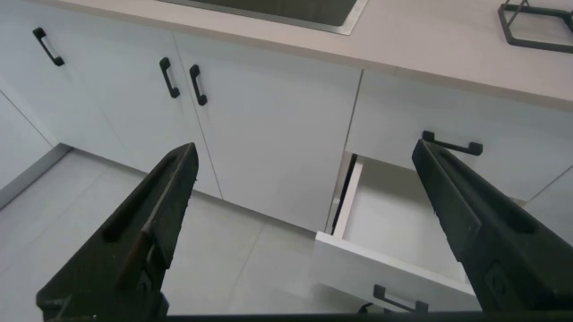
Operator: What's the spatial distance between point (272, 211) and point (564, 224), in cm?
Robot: About 70.1 cm
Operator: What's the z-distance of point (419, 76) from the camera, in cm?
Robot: About 44.3 cm
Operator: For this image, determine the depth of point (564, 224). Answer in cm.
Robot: About 55.4 cm
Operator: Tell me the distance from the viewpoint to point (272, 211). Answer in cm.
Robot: About 95.1 cm
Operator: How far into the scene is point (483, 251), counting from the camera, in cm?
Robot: About 8.7 cm
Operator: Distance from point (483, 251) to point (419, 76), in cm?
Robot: About 41.8 cm
